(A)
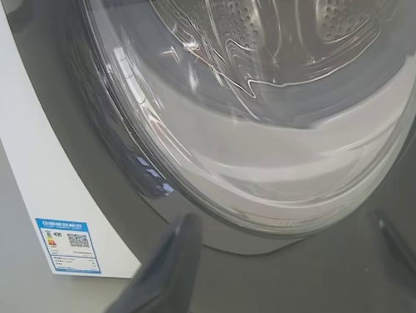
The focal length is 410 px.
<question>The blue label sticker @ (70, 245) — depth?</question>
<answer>0.586 m</answer>
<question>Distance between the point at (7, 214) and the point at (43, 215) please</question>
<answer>0.228 m</answer>
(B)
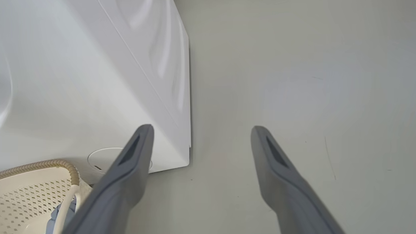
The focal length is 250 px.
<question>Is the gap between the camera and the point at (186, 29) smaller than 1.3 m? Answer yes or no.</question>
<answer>yes</answer>
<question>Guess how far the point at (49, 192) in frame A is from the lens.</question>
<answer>0.536 m</answer>
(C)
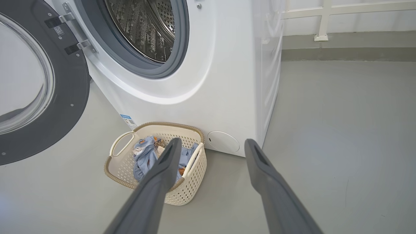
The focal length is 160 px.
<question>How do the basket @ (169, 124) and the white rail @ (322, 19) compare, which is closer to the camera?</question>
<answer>the basket</answer>
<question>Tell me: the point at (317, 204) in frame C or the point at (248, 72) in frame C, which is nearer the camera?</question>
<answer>the point at (248, 72) in frame C</answer>
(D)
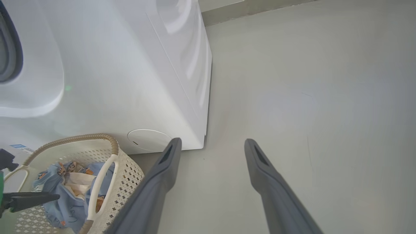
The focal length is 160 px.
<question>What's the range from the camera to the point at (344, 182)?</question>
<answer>0.274 m</answer>
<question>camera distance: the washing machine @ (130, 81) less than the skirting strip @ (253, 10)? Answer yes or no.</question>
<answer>yes</answer>
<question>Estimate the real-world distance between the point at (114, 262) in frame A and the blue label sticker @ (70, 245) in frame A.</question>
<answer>0.060 m</answer>
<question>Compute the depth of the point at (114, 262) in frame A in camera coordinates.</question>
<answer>0.597 m</answer>
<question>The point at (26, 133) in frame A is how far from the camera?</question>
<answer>0.488 m</answer>
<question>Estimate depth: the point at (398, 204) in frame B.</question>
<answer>0.335 m</answer>
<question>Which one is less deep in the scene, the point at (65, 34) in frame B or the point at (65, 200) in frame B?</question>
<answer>the point at (65, 34) in frame B</answer>
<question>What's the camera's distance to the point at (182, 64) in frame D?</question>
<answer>0.299 m</answer>
